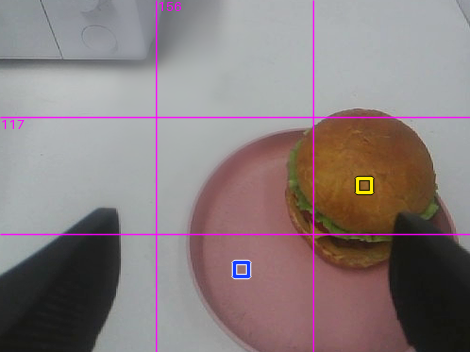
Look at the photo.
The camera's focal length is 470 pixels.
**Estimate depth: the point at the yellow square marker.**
31.7 centimetres

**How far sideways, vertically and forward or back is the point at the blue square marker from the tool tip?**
left: 1.0 centimetres, down: 16.4 centimetres, forward: 19.8 centimetres

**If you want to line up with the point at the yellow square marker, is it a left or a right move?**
right

